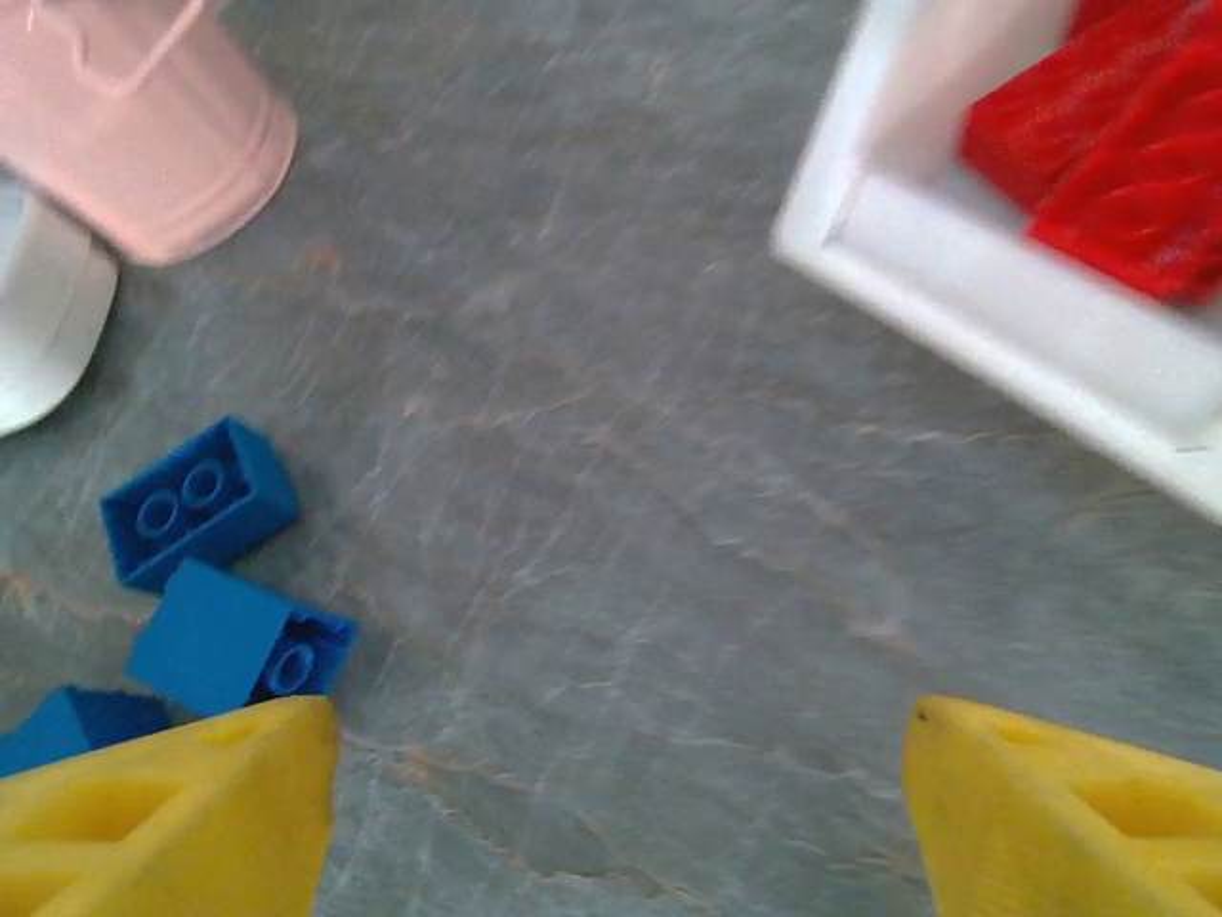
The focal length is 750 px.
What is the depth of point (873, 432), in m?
0.200
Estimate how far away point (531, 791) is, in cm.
18.5
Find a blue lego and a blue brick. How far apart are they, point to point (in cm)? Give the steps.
Blue lego: at (218, 495), depth ≈ 21.4 cm
Blue brick: at (79, 721), depth ≈ 18.7 cm
Difference in the image plane ≈ 5.9 cm
Depth difference = 21.4 − 18.7 = 2.7 cm
Total distance = √(difference in the image plane² + depth difference²) = √(5.9² + 2.7²) = 6.5 cm
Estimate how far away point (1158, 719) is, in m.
0.160
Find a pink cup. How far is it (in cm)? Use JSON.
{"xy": [138, 115], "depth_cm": 24.3}
